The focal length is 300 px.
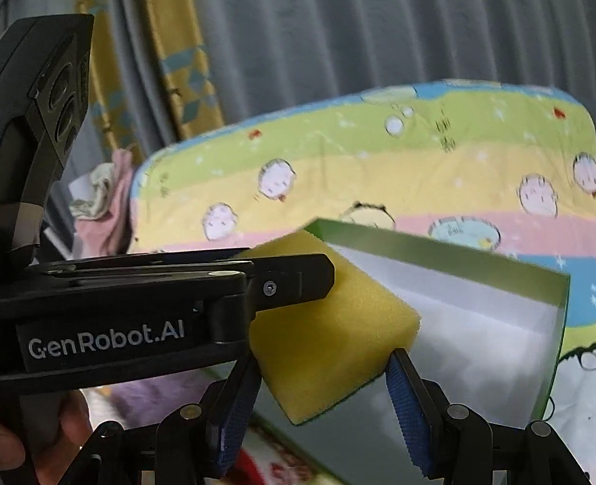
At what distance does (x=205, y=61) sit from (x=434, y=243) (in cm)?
97.1

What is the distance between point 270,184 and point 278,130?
0.336 ft

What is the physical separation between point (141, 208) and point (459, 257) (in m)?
0.644

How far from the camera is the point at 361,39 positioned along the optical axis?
28.11 inches

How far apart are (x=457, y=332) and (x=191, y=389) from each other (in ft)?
0.717

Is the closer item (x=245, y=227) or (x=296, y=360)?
(x=296, y=360)

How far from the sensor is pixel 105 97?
2.951 ft

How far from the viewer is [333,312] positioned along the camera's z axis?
10.6cm

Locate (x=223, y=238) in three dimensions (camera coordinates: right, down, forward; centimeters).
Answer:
(-13.7, -0.8, 53.3)

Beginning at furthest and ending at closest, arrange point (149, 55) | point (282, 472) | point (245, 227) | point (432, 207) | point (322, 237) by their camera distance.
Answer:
point (149, 55)
point (245, 227)
point (432, 207)
point (322, 237)
point (282, 472)

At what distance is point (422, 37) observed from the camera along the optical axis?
2.120 feet

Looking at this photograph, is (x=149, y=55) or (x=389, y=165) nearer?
(x=389, y=165)

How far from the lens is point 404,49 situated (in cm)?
68.2

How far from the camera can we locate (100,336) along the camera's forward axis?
0.141 ft

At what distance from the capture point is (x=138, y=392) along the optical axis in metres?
0.185

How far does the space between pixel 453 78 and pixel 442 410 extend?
945 mm

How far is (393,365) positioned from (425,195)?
1.276 feet

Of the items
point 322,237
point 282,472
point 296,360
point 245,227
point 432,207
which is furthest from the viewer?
point 245,227

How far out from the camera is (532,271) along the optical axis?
0.555 ft

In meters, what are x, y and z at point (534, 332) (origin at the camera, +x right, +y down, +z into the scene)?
(0.201, 0.071, 0.185)

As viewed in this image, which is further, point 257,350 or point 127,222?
point 127,222

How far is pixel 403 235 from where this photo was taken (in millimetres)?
253

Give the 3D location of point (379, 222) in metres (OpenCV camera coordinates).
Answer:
(0.121, -0.031, 0.434)
